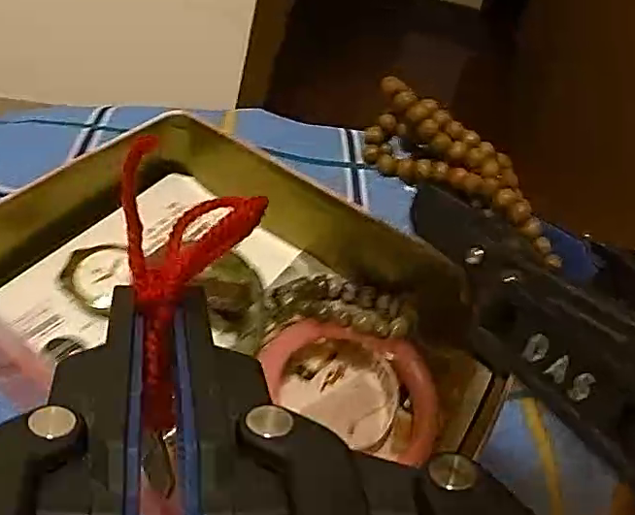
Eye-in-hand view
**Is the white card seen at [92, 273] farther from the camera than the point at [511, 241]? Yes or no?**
Yes.

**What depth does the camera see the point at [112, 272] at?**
253 mm.

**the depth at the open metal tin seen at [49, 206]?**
241 mm.

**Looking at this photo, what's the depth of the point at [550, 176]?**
1475 mm.

